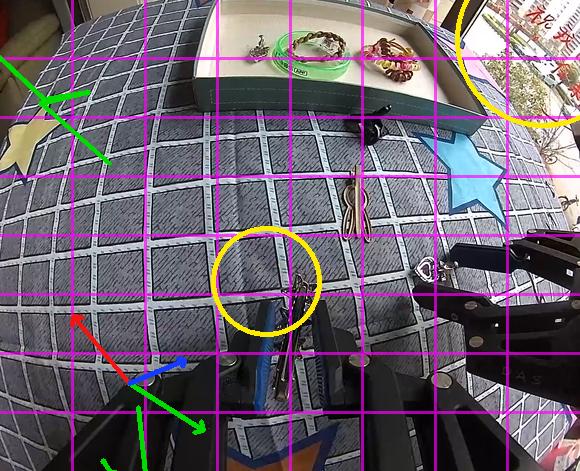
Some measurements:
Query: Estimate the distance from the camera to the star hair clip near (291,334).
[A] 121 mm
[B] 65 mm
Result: A
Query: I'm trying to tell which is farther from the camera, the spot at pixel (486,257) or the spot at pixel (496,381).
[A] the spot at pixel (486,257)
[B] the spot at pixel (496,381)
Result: A
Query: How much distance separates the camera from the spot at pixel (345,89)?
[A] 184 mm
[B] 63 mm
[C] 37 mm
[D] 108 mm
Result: A
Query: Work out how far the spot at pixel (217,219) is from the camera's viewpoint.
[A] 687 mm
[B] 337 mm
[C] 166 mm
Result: C
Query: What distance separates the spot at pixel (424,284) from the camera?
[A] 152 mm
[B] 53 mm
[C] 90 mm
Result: A
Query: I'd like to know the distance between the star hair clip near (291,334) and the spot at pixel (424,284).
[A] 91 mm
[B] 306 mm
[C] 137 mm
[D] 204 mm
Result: A
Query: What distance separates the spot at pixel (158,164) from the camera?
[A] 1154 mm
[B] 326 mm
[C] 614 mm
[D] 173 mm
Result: D
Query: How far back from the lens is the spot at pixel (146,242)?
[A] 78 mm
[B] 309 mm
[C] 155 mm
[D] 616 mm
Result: C
